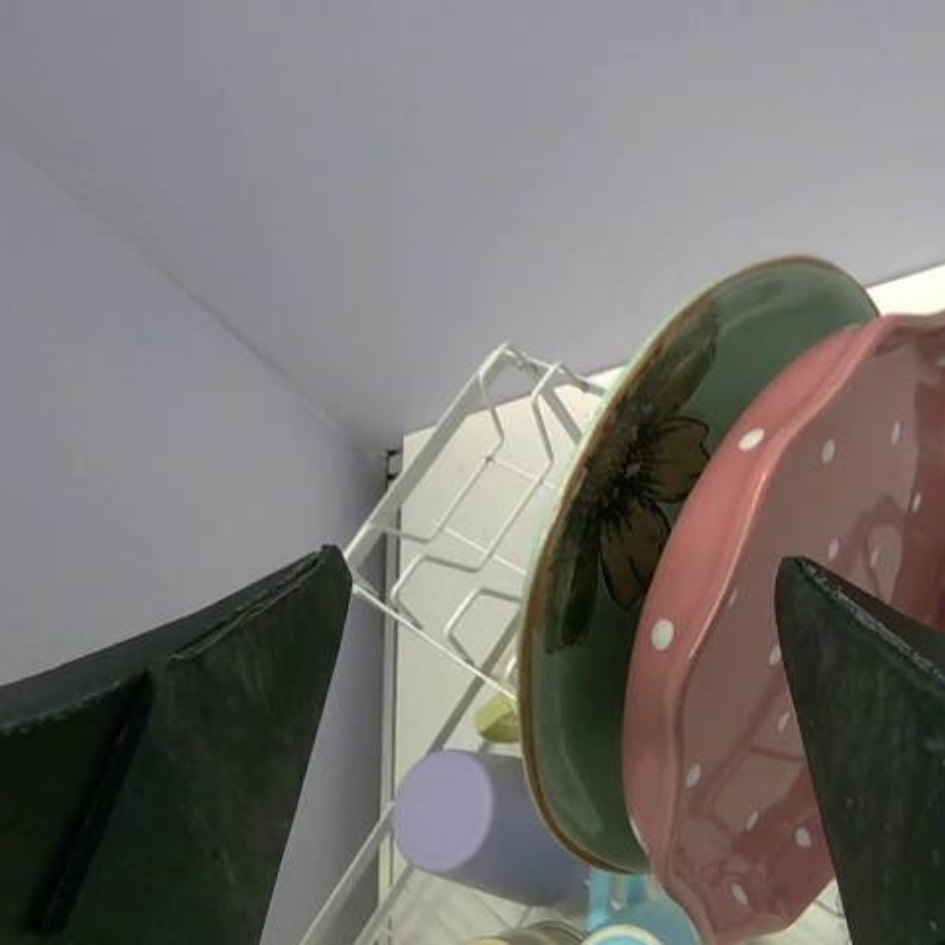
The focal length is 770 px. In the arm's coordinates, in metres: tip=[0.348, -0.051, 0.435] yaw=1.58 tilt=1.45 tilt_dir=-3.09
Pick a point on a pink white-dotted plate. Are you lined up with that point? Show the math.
Pink white-dotted plate: at (865, 467)
Spot straight below the gripper: (795, 844)
Offset right in the image ≈ 0.064 m
Offset up in the image ≈ 0.061 m
Image right, in the arm's axes = (cos(yaw), sin(yaw)) = (cos(1.58), sin(1.58)) = (-0.009, 1.000)
Image up, in the arm's axes = (-sin(yaw), cos(yaw)) = (-1.000, -0.009)
Move = offset right * image right + offset up * image up = 0.064 * (-0.009, 1.000) + 0.061 * (-1.000, -0.009) = (-0.062, 0.063) m
Goal = tip + move = (0.348, -0.051) + (-0.062, 0.063) = (0.286, 0.012) m
Distance to move = sqrt((-0.062)^2 + 0.063^2) = 0.088 m
Lined up (within 0.02 m)? 0.088 >= 0.02, so no
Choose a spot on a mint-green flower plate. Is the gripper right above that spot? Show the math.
Mint-green flower plate: at (721, 349)
Spot straight below the gripper: (795, 844)
Offset right in the image ≈ 0.031 m (measured in the arm's xy plane; from this camera angle, the point appears left of the landing spot)
Offset up in the image ≈ 0.081 m
Image right, in the arm's axes = (cos(yaw), sin(yaw)) = (cos(1.58), sin(1.58)) = (-0.009, 1.000)
Image up, in the arm's axes = (-sin(yaw), cos(yaw)) = (-1.000, -0.009)
Move = offset right * image right + offset up * image up = 0.031 * (-0.009, 1.000) + 0.081 * (-1.000, -0.009) = (-0.081, 0.030) m
Goal = tip + move = (0.348, -0.051) + (-0.081, 0.030) = (0.267, -0.021) m
Distance to move = sqrt((-0.081)^2 + 0.030^2) = 0.086 m
Lined up (within 0.02 m)? 0.086 >= 0.02, so no
